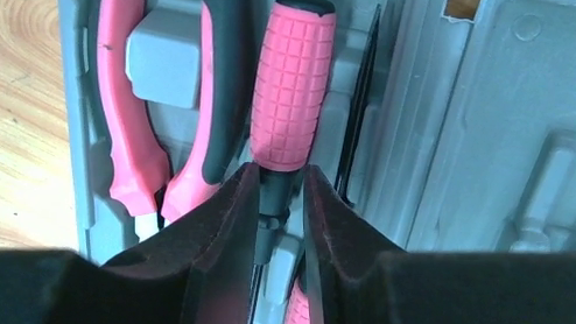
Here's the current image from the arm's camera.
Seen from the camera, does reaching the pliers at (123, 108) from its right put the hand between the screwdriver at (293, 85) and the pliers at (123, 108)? yes
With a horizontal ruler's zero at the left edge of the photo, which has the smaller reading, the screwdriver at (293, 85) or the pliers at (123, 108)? the pliers
